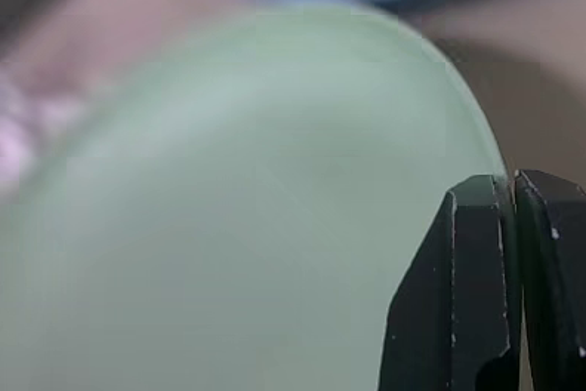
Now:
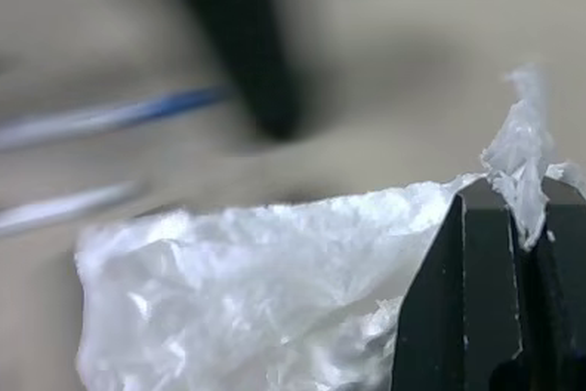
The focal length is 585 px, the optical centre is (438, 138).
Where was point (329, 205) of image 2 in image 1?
moved
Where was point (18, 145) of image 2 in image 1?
out of view
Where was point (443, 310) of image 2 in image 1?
on the gripper
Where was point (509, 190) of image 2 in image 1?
moved
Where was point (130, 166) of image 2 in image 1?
out of view
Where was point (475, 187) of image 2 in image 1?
on the gripper
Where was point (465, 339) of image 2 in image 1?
on the gripper
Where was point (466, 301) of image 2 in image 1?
on the gripper
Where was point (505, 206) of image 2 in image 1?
on the gripper
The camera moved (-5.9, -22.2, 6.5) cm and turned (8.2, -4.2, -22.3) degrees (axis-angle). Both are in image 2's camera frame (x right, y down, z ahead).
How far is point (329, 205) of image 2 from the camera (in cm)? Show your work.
Same point in image 1: it moved, so can't triangulate
Depth by eye ≈ 11.3 cm
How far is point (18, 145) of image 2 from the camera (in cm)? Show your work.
Same point in image 1: out of view, so can't triangulate
Depth by eye ≈ 33.6 cm
